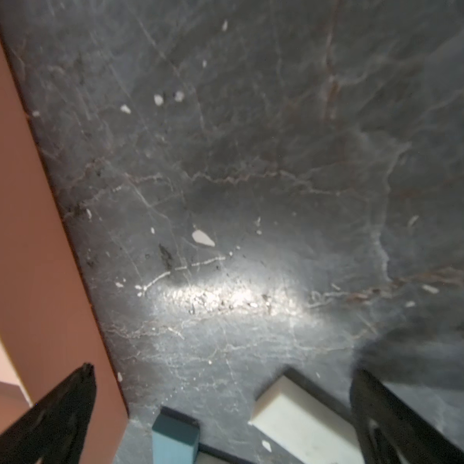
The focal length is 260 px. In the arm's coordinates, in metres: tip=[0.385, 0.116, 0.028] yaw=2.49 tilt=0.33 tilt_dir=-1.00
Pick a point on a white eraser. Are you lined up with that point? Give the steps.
White eraser: at (291, 416)
Spot straight below the gripper: (241, 342)
Offset right in the image ≈ 0.024 m
Offset up in the image ≈ -0.026 m
Image right, in the arm's axes = (cos(yaw), sin(yaw)) = (cos(2.49), sin(2.49)) = (-0.795, 0.606)
Image up, in the arm's axes = (-sin(yaw), cos(yaw)) = (-0.606, -0.795)
Move = offset right × image right + offset up × image up = 0.024 × (-0.795, 0.606) + (-0.026) × (-0.606, -0.795) = (-0.003, 0.035) m
Target = tip + move = (0.385, 0.116) + (-0.003, 0.035) = (0.382, 0.151) m
Length of the move = √((-0.003)² + 0.035²) = 0.035 m
Lined up (within 0.02 m)? 0.035 ≥ 0.02, so no
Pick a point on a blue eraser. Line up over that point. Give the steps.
Blue eraser: at (175, 435)
Spot straight below the gripper: (241, 342)
Offset right in the image ≈ -0.033 m
Offset up in the image ≈ -0.062 m
Image right, in the arm's axes = (cos(yaw), sin(yaw)) = (cos(2.49), sin(2.49)) = (-0.795, 0.606)
Image up, in the arm's axes = (-sin(yaw), cos(yaw)) = (-0.606, -0.795)
Move = offset right × image right + offset up × image up = -0.033 × (-0.795, 0.606) + (-0.062) × (-0.606, -0.795) = (0.064, 0.029) m
Target = tip + move = (0.385, 0.116) + (0.064, 0.029) = (0.449, 0.145) m
Length of the move = √(0.064² + 0.029²) = 0.070 m
Lined up to begin with (within 0.02 m)? 0.070 ≥ 0.02, so no
